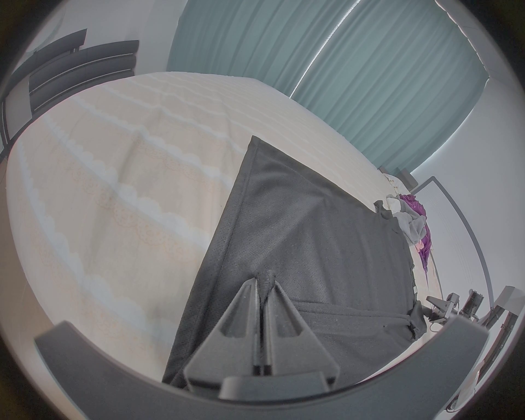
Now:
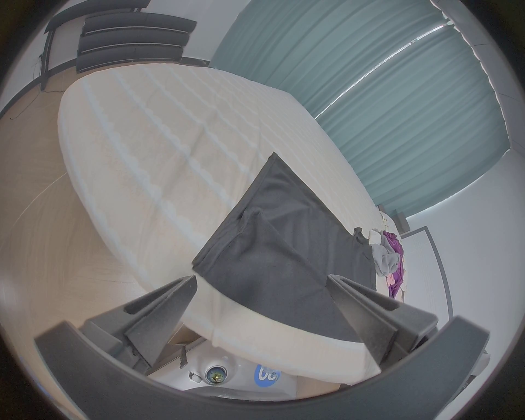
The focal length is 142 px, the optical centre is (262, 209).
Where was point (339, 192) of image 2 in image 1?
[345, 165]
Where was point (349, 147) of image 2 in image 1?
[333, 116]
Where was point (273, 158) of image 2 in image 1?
[254, 145]
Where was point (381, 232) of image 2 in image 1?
[398, 197]
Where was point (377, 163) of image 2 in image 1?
[367, 125]
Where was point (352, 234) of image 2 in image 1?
[375, 211]
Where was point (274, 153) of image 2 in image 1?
[254, 138]
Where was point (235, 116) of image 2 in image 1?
[190, 108]
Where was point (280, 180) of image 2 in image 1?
[274, 172]
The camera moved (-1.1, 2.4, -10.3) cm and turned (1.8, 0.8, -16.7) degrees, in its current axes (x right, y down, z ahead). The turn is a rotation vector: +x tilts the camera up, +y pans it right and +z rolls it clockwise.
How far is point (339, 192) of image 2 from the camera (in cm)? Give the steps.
Match in image 1: (345, 165)
Lens distortion: too large to triangulate
Estimated depth: about 57.4 cm
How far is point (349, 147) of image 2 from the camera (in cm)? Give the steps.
Match in image 1: (333, 116)
Lens distortion: too large to triangulate
Estimated depth: about 131.7 cm
